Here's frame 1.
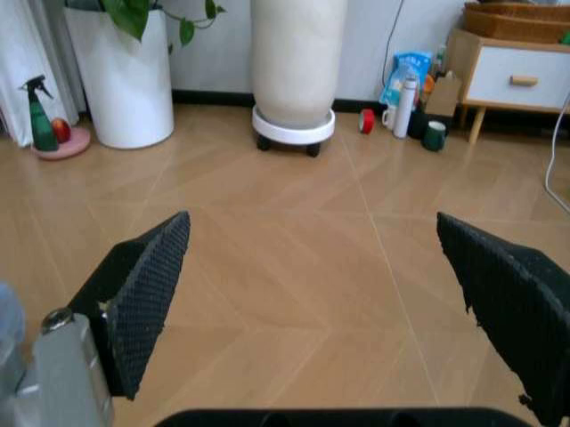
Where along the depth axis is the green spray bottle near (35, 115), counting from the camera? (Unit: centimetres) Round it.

112

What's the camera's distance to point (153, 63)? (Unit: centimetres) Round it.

119

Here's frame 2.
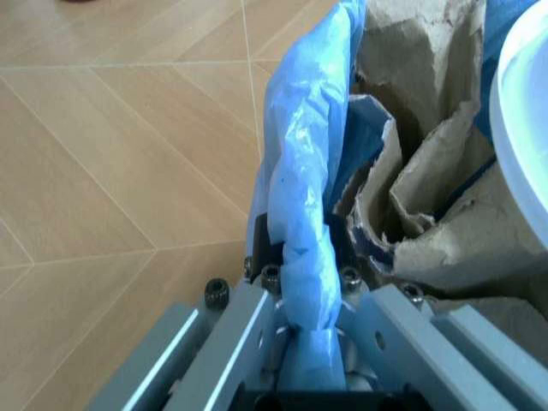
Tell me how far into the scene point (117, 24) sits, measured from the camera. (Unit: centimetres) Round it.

75

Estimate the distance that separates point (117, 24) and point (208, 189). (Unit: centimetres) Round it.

50

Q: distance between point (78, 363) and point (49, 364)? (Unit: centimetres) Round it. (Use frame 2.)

4

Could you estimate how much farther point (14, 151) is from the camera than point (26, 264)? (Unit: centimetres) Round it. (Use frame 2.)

9

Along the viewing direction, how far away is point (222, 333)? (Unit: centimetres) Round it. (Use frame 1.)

68

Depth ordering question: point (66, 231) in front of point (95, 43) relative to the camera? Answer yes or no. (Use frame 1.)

yes

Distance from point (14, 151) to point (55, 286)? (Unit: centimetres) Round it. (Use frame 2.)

26

